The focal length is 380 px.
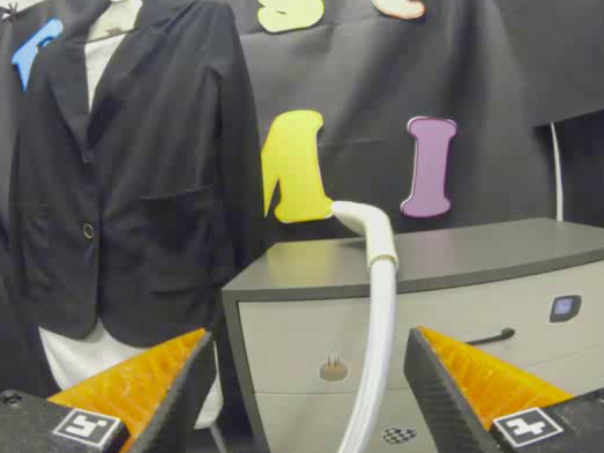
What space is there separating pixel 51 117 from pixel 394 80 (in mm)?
805

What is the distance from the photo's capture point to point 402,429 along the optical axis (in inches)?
15.63

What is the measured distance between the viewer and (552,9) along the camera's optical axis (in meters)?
0.618

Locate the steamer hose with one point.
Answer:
(375, 344)

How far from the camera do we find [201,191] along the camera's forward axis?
46.3 centimetres

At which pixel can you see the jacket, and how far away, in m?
[128, 173], 0.467 m

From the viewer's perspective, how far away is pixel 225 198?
1.612 ft

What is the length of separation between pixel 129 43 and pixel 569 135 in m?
1.026

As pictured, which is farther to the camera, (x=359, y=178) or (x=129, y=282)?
(x=359, y=178)

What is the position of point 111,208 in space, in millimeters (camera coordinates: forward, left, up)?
(465, 257, 23)

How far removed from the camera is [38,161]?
476 millimetres

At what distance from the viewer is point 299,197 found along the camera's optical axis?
956 millimetres

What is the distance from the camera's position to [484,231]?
589 mm

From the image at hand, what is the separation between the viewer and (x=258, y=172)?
53.0 cm

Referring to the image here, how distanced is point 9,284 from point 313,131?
1104mm

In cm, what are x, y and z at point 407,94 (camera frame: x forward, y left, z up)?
(89.9, -27.2, 39.1)

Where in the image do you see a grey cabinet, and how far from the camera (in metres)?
[491, 311], 0.375 metres

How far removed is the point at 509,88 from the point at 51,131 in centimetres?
106.4

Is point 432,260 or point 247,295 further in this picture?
point 432,260

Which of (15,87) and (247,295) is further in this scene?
(15,87)
